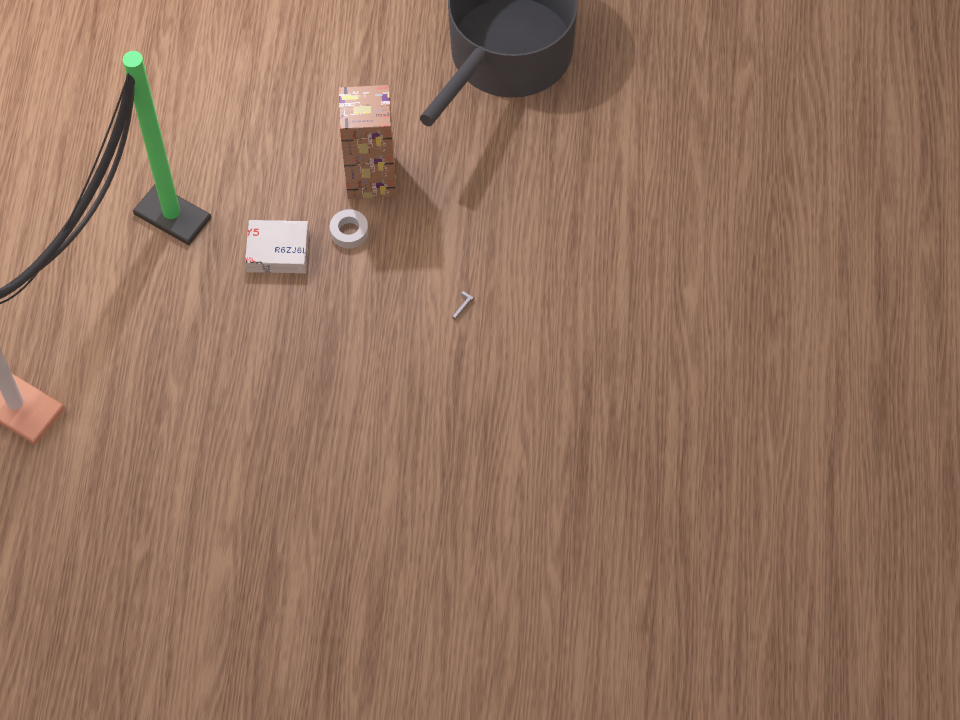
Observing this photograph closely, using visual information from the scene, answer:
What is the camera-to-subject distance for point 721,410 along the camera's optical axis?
120.19 inches

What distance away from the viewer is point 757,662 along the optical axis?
287.6 cm

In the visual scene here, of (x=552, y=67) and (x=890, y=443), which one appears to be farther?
(x=552, y=67)

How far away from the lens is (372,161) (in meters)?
3.132

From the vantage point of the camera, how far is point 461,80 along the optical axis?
10.400 ft

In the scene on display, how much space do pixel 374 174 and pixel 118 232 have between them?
1.312 feet

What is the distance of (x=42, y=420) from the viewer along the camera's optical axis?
303.4 cm

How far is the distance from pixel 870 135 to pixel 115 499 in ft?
4.195

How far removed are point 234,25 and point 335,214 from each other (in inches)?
15.97

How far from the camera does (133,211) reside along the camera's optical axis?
320.0cm

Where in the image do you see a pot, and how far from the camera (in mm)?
(507, 47), 3347 mm

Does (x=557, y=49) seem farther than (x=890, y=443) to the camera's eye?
Yes

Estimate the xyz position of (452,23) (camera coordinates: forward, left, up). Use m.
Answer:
(3.236, 0.042, 0.516)

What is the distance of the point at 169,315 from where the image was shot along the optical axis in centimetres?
313.0

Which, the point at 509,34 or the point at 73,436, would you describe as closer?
the point at 73,436

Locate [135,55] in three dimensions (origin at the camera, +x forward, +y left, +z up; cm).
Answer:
(285.0, 46.5, 41.1)

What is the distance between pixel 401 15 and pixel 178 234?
0.530 metres

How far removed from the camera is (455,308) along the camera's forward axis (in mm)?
3133
